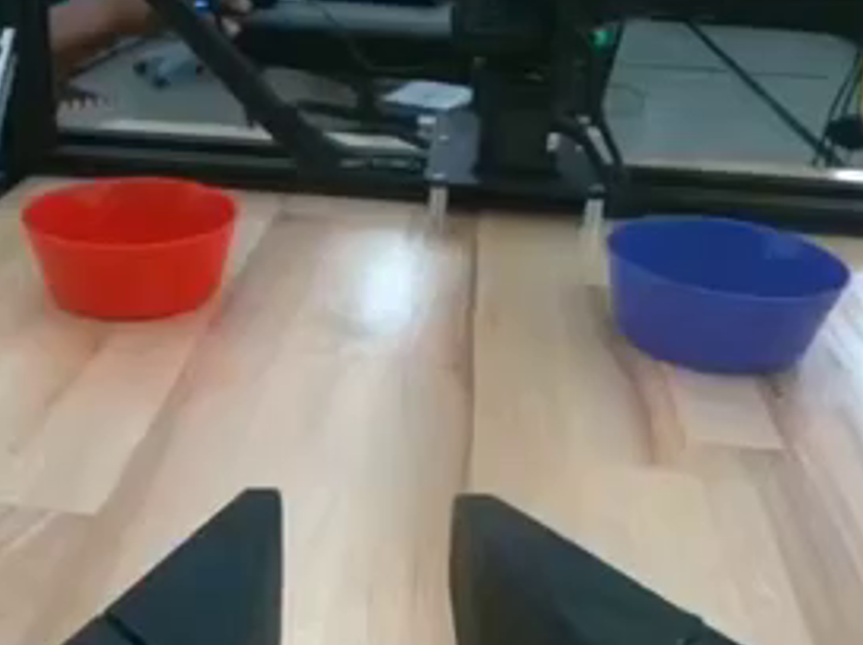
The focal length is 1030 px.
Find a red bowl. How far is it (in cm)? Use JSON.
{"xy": [153, 270], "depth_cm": 52.6}
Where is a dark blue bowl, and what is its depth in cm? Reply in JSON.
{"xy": [693, 295], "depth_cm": 48.1}
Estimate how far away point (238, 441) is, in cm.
43.5
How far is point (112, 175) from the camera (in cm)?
77.3
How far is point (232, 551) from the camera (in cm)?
8.7
